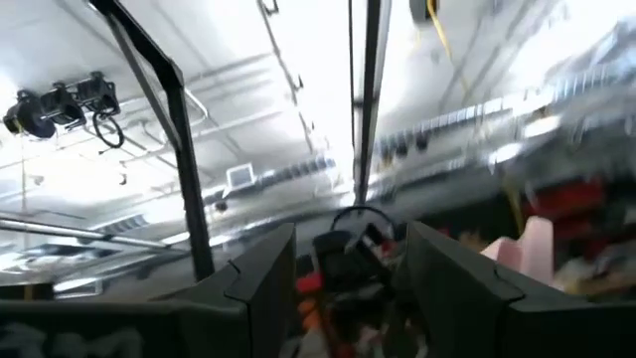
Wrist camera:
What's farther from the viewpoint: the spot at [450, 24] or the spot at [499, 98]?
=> The spot at [499, 98]
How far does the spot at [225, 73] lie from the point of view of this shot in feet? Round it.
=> Roughly 9 ft
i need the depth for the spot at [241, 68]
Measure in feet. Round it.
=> Roughly 9 ft
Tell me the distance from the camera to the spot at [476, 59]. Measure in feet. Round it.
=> Roughly 11 ft
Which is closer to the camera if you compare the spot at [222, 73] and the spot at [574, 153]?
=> The spot at [222, 73]
